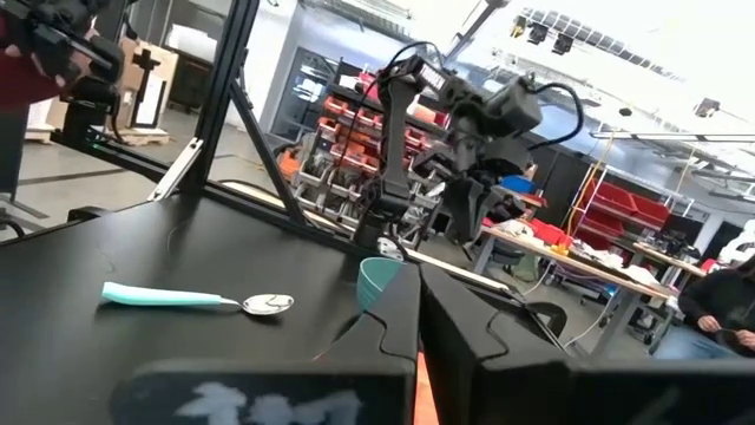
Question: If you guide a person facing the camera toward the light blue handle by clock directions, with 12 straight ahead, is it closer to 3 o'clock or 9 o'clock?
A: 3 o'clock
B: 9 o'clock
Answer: A: 3 o'clock

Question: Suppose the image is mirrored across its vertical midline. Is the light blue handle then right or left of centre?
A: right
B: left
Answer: A: right

